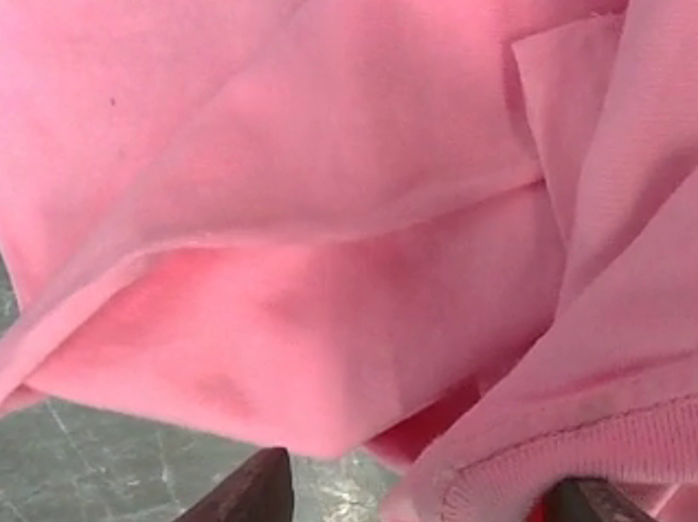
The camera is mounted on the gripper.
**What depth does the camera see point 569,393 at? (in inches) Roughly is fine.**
5 in.

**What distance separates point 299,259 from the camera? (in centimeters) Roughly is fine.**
19 cm.

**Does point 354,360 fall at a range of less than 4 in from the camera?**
No.

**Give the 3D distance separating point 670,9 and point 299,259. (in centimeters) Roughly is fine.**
9 cm.

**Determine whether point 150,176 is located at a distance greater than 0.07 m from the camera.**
Yes.

